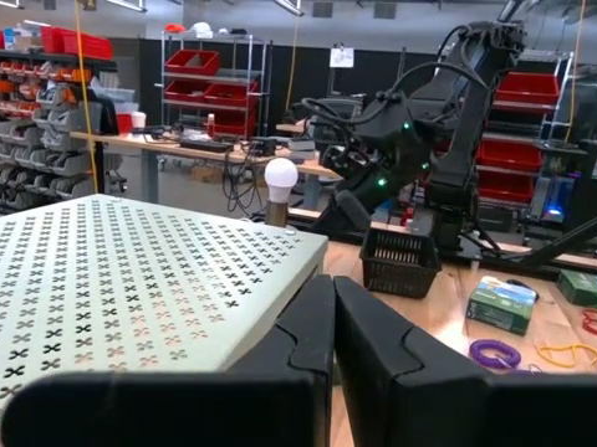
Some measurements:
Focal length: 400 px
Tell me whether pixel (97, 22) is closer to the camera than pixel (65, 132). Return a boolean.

False

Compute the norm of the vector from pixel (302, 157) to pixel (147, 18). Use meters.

3.9m

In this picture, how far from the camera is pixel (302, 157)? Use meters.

2.2m

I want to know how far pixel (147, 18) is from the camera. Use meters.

4.9m

